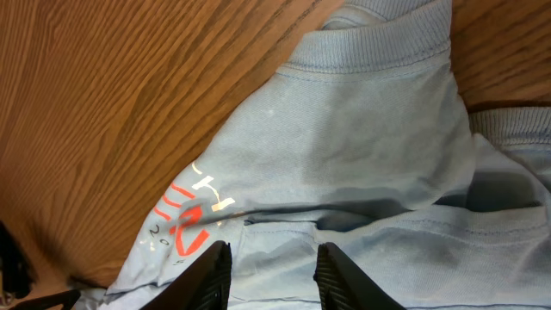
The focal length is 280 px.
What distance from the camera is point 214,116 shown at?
19.7cm

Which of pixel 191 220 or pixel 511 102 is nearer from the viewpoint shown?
pixel 511 102

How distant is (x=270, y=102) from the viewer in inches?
6.13

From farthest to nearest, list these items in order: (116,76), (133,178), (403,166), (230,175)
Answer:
(133,178), (116,76), (230,175), (403,166)

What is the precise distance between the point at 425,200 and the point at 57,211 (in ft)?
1.521

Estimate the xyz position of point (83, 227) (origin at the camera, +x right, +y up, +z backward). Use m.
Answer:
(-0.261, -0.102, -0.381)

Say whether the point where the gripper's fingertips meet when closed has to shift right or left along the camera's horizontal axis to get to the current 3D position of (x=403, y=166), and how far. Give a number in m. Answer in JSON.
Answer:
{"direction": "right", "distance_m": 0.068}

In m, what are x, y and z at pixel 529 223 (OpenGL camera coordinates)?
(0.120, -0.033, -0.129)

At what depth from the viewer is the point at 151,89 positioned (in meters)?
0.211

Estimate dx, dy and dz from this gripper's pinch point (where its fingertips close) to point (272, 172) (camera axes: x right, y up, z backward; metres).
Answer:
(0.000, 0.023, -0.082)

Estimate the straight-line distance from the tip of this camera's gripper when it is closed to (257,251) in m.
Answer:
0.129

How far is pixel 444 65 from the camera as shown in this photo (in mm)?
119

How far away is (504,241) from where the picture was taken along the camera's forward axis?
136 mm

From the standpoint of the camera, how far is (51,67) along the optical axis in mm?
250

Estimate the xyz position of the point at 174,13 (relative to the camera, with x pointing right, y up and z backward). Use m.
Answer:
(-0.062, 0.088, -0.173)

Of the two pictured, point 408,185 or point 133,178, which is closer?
point 408,185

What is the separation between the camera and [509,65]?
118 mm

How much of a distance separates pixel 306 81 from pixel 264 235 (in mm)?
118

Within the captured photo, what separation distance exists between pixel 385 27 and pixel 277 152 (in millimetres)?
86

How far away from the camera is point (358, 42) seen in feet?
0.407

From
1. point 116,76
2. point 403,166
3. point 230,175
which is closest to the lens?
point 403,166

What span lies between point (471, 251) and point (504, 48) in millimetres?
99

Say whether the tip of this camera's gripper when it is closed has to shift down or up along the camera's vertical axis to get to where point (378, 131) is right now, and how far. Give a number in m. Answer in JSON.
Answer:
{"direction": "up", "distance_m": 0.046}

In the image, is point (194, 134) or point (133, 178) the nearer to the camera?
point (194, 134)

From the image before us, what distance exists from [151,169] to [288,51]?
0.172 m

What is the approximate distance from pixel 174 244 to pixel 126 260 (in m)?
0.129

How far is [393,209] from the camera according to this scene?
0.159 m
